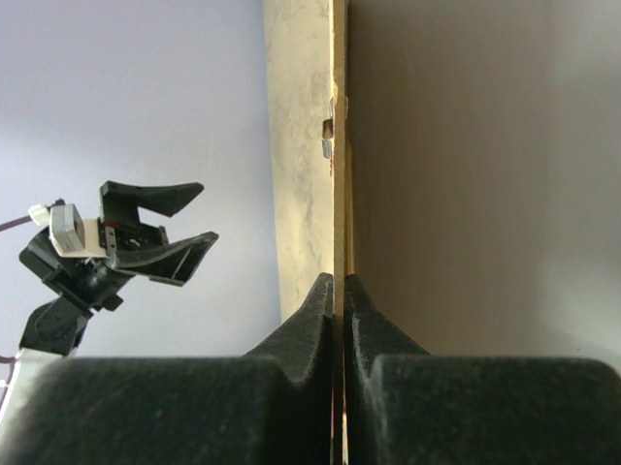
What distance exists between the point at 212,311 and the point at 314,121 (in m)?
0.53

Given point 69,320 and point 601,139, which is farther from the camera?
point 69,320

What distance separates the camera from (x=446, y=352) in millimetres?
267

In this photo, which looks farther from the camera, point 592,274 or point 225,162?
point 225,162

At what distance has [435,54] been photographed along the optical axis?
0.25m

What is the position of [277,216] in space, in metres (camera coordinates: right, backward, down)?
(-0.064, -0.843, -0.031)

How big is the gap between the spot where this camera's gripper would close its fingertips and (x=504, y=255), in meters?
0.10

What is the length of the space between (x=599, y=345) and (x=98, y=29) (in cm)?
89.9

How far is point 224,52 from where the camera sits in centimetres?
84.2

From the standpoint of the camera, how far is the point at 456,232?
24.6 centimetres

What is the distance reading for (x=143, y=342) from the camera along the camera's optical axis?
0.89 m

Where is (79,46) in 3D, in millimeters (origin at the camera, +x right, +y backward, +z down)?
(-410, -784, -330)

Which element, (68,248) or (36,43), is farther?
(36,43)

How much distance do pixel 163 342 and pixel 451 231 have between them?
0.79 m

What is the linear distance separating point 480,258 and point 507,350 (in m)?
0.05

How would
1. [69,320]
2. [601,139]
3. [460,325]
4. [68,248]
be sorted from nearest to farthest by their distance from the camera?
[601,139] < [460,325] < [68,248] < [69,320]

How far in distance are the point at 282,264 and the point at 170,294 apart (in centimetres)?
24.8

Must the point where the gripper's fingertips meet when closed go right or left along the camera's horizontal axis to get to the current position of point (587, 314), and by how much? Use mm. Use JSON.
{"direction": "right", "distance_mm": 101}

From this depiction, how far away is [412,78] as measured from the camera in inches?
11.11

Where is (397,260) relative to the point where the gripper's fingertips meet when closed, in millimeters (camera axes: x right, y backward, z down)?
(57, -177, 4)

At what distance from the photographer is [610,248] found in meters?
0.15

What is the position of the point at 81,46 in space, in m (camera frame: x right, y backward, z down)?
(-0.406, -0.785, -0.331)

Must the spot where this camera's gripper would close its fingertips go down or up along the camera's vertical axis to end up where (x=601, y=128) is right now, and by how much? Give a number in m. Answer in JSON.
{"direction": "up", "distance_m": 0.057}

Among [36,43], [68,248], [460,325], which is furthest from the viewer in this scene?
[36,43]

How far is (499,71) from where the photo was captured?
0.20m

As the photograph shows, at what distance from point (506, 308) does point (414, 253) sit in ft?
0.32

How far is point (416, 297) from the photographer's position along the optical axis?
30.2cm
